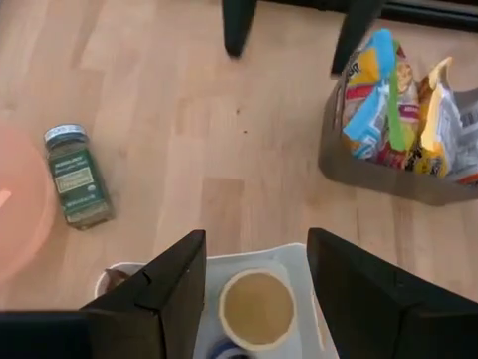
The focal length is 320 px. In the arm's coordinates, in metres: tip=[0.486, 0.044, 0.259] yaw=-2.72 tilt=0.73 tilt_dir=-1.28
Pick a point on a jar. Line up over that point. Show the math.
Jar: pixel (84, 195)
Spot straight below the gripper: (208, 287)
Offset right in the picture: about -0.128 m
Offset up in the picture: about 0.083 m
Picture right, in the arm's axes = (cos(yaw), sin(yaw)) = (cos(-2.72), sin(-2.72)) = (-0.912, -0.409)
Picture up, in the arm's axes = (-sin(yaw), cos(yaw)) = (0.409, -0.912)
Move = offset right * picture right + offset up * picture up = -0.128 * (-0.912, -0.409) + 0.083 * (0.409, -0.912) = (0.151, -0.023) m
New position = tip + move = (0.486, 0.044) + (0.151, -0.023) = (0.637, 0.021) m
Distance to move = sqrt(0.151^2 + (-0.023)^2) = 0.153 m
Lined up already (within 0.02 m)? 0.153 >= 0.02, so no
